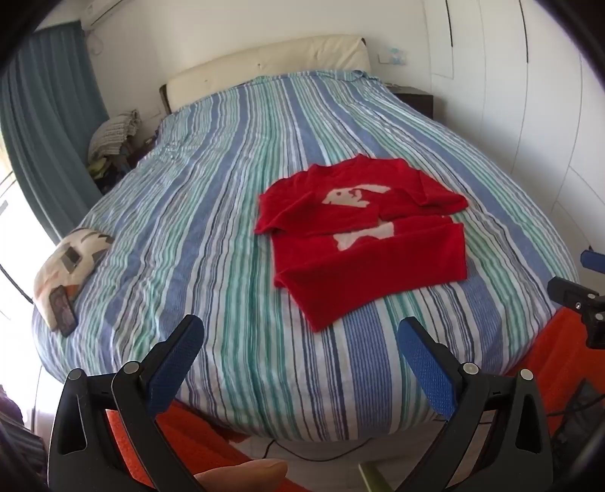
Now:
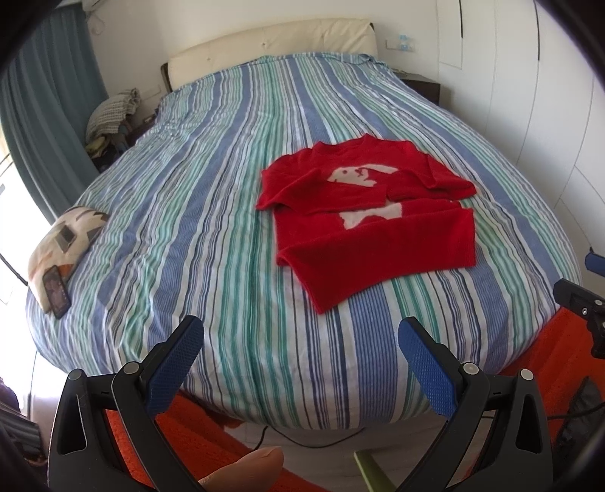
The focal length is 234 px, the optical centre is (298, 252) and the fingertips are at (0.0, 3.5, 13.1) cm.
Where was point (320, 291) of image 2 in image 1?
[315, 311]
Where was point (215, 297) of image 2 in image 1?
[218, 318]
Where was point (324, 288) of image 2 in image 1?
[319, 308]
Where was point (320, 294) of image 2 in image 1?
[316, 313]
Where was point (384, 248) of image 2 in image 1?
[377, 266]
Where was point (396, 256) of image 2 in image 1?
[389, 274]
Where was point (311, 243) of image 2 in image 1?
[308, 265]
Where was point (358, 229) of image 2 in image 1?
[352, 250]
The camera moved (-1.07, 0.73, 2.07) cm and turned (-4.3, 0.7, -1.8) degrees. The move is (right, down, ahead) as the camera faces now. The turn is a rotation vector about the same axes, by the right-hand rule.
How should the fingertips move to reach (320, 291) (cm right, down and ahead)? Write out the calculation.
Same point in image 1: (315, 311)
Lens distortion: too large to triangulate
Depth ≈ 30.8 cm
Right of the camera = (x - centre x) · depth / focal length = (320 - 298) · 30.8 / 234 = 2.9 cm
Down from the camera = (y - centre y) · depth / focal length = (291 - 252) · 30.8 / 234 = 5.1 cm
From the fingertips = (right, down, depth) - fingertips = (2.9, 5.1, 30.8) - (0.0, 3.5, 13.1) = (2.9, 1.6, 17.7) cm
Between the fingers? no
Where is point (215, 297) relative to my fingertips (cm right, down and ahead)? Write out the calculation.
Same point in image 1: (218, 318)
Lens distortion: small
Corrected for the turn = (218, 318) rotated by (4.3, -0.7, 1.8) degrees = (215, 297)
Disparity in x = 215 - 215 = 0 px, too small to triangulate
Depth ≈ 34.7 cm
Right of the camera ≈ -13.0 cm
Down from the camera ≈ 7.1 cm
From the fingertips = (right, down, depth) - fingertips = (-13.0, 7.1, 34.7) - (0.0, 3.5, 13.1) = (-13.0, 3.6, 21.6) cm
Between the fingers? no
